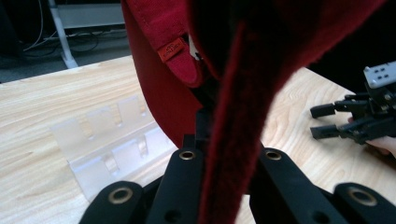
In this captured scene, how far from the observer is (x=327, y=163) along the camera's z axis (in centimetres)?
32.3

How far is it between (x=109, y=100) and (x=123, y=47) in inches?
63.98

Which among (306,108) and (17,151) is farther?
(306,108)

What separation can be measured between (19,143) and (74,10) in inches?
59.16

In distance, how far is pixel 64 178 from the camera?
243 millimetres

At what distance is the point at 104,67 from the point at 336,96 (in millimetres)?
533

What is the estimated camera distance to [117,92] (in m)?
0.37

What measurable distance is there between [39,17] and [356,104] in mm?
1929

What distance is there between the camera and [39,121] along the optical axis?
29.7 cm

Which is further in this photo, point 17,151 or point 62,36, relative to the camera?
point 62,36

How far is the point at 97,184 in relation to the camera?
0.22 metres

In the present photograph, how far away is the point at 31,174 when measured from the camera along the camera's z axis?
24.0cm

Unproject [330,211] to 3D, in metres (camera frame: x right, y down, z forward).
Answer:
(0.032, 0.024, 0.049)

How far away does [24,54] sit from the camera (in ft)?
4.09

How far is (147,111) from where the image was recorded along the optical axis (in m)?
0.30

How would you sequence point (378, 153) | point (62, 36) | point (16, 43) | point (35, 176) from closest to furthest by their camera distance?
1. point (35, 176)
2. point (378, 153)
3. point (16, 43)
4. point (62, 36)

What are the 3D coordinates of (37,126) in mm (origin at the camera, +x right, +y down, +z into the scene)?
(-236, 19, 291)
